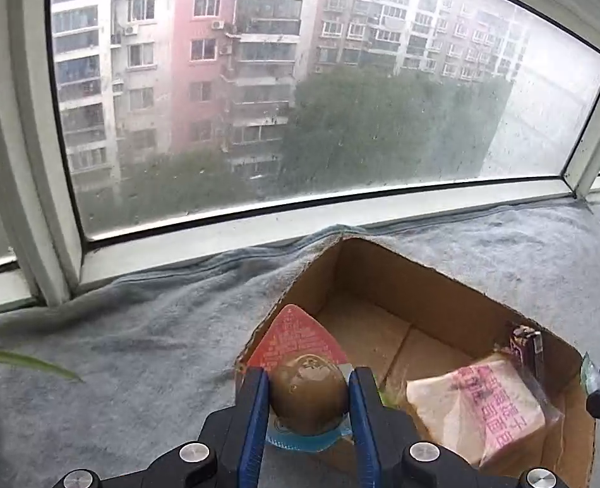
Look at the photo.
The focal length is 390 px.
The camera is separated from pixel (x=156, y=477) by 64 millimeters.
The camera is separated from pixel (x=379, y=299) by 345 millimeters.
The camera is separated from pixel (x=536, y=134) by 540 millimeters.
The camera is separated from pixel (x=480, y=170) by 534 millimeters.
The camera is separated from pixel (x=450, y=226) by 481 millimeters.
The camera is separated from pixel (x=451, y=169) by 503 millimeters.
